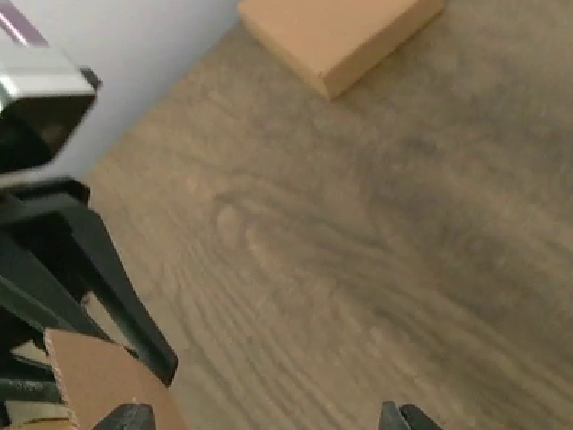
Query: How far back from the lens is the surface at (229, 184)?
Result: Approx. 53.7 centimetres
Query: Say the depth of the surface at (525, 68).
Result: Approx. 45.3 centimetres
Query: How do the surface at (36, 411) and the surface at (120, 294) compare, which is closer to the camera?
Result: The surface at (120, 294)
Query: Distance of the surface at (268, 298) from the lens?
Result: Approx. 44.3 centimetres
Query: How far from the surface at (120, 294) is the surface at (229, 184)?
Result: Approx. 32.9 centimetres
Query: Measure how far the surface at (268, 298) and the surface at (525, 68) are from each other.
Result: Approx. 27.1 centimetres
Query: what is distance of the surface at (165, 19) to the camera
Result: Approx. 70.9 centimetres
